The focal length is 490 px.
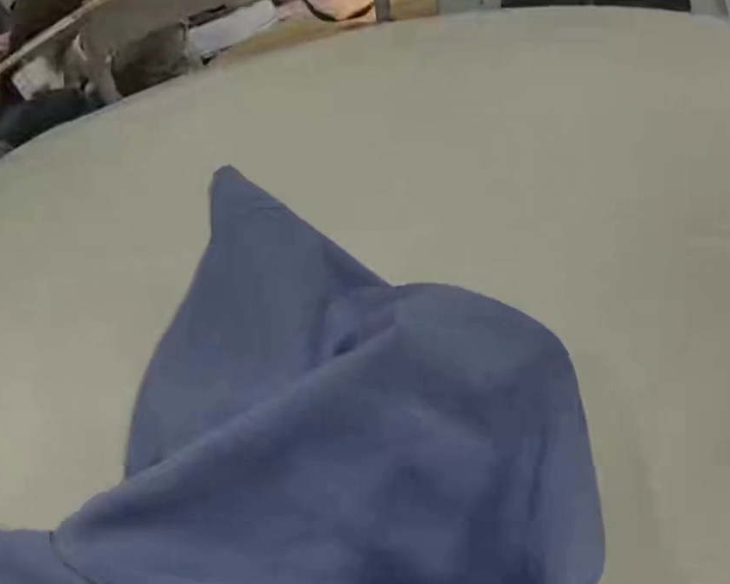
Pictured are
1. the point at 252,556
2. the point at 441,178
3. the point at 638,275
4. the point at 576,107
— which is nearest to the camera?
the point at 252,556

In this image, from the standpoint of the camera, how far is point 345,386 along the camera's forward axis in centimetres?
13.6

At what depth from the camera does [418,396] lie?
0.130 m

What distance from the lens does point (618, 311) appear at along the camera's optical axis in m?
0.145

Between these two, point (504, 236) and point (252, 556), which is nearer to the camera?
point (252, 556)

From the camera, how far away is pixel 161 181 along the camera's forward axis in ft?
1.157

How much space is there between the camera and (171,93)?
619 mm

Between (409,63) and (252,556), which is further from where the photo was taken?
(409,63)

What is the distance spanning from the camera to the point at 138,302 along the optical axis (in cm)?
23.7

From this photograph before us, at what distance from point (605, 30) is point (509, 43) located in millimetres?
104

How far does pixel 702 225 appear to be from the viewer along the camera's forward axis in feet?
0.544

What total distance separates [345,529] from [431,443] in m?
0.031

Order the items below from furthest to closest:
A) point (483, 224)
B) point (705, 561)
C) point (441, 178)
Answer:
point (441, 178) → point (483, 224) → point (705, 561)

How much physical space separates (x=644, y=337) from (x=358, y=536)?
104mm

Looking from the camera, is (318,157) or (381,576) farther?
(318,157)

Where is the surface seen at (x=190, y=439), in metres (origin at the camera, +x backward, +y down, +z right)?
(-0.149, 0.042, -0.058)

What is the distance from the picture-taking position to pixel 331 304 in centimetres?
16.7

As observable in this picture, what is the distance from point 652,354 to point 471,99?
22.8 centimetres

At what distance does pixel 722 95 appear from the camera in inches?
10.24

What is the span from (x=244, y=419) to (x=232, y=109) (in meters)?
0.373

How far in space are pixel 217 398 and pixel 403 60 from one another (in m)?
0.354

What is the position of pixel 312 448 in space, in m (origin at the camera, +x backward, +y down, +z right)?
(-0.130, 0.041, -0.016)

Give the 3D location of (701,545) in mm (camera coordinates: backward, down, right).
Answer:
(-86, 60, 78)
